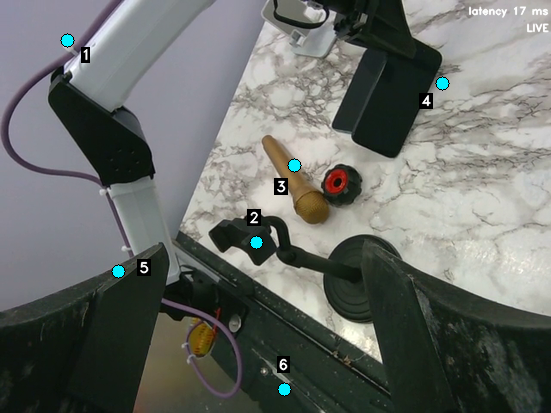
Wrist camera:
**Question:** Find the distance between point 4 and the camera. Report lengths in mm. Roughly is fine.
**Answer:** 444 millimeters

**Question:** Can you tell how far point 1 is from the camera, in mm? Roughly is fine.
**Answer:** 650 millimeters

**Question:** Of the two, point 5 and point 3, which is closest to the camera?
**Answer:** point 5

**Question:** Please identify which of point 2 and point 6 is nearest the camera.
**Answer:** point 2

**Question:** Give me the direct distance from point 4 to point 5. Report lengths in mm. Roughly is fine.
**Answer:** 468 millimeters

